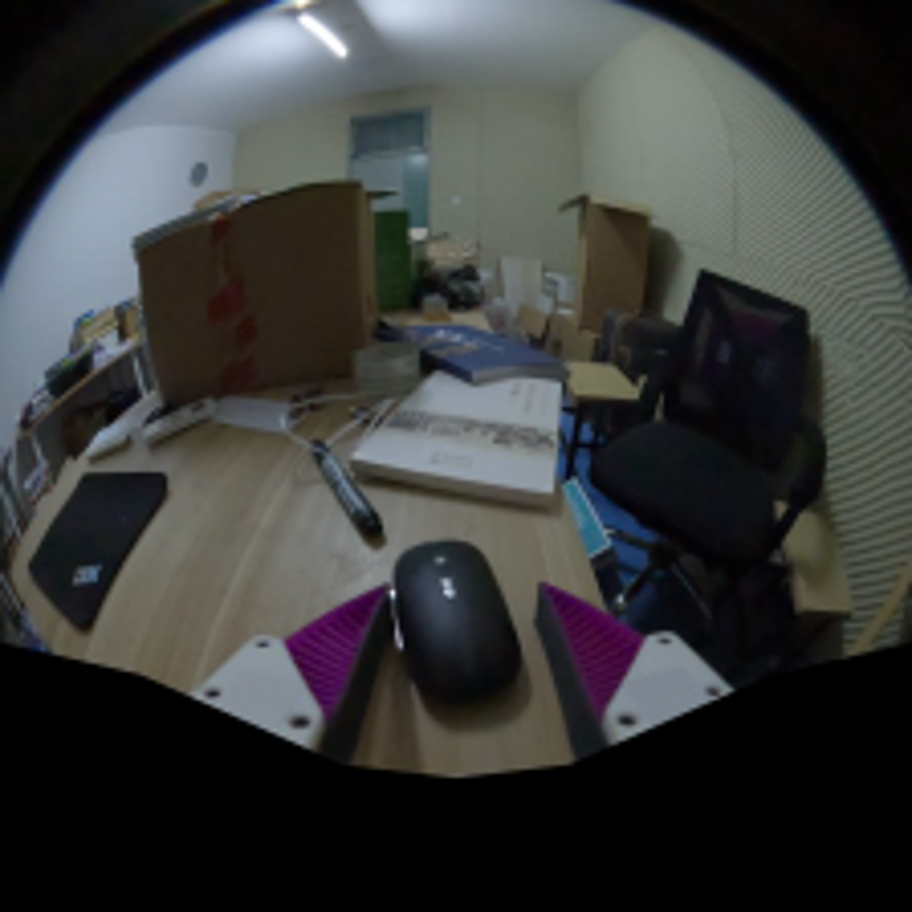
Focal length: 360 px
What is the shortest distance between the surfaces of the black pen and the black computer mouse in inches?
2.2
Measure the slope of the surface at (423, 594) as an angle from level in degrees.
24
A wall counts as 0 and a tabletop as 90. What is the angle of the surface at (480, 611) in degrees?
72
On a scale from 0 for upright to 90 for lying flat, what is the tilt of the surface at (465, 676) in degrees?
52
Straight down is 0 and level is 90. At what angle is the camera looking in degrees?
56
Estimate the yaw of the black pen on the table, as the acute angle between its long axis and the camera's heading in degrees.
36
